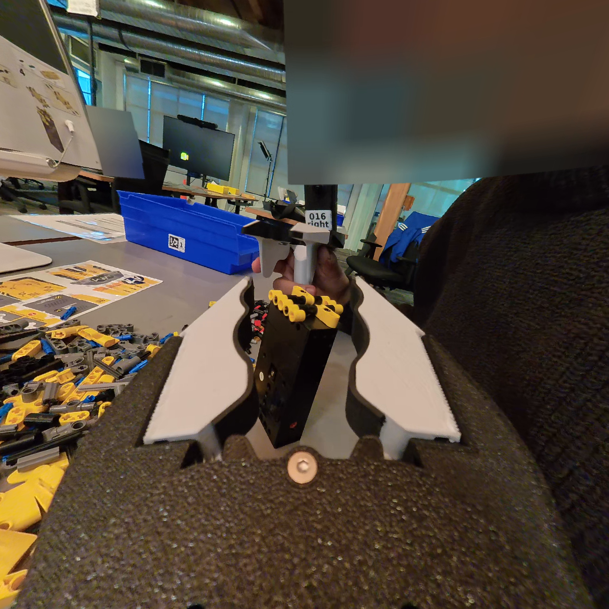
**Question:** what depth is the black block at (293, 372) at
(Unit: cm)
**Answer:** Roughly 17.3 centimeters

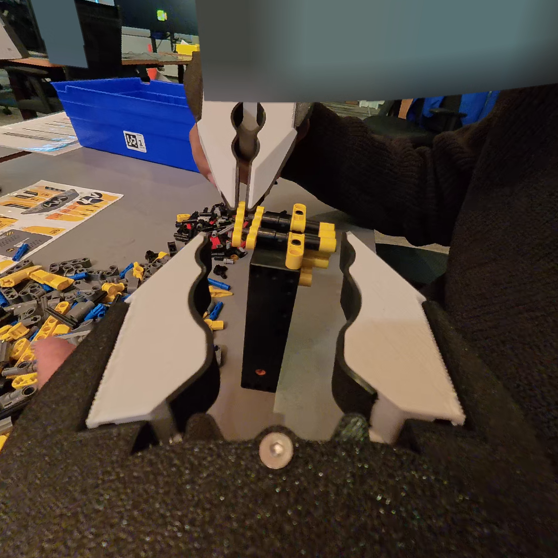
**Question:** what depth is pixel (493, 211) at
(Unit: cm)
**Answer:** Roughly 20.9 centimeters

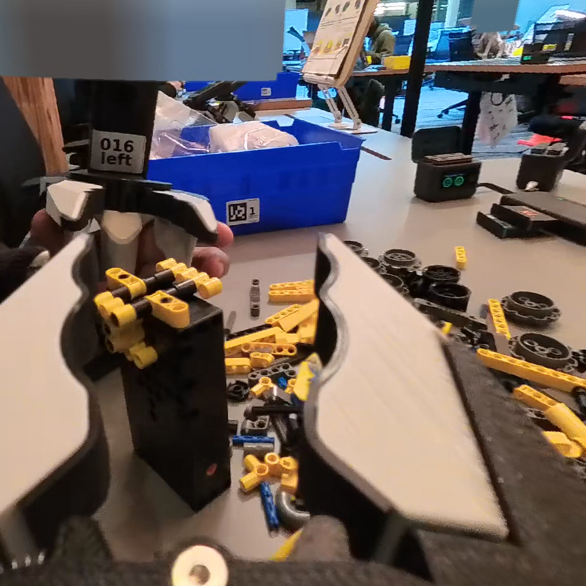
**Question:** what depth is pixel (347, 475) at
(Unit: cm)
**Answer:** Roughly 7.1 centimeters

